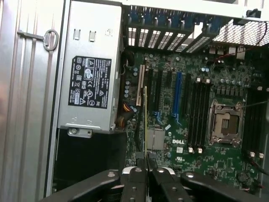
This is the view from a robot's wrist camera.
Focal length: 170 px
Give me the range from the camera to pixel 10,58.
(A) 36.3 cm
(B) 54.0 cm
(A)
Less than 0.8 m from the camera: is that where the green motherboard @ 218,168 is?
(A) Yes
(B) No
(A)
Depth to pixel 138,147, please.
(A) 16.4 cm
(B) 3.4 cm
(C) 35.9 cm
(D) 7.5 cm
(C)
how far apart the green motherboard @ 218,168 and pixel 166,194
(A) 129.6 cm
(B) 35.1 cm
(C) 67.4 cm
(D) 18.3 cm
(B)
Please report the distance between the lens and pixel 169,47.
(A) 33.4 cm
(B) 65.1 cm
(A)
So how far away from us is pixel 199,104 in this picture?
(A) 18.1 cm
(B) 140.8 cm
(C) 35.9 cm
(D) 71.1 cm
(C)
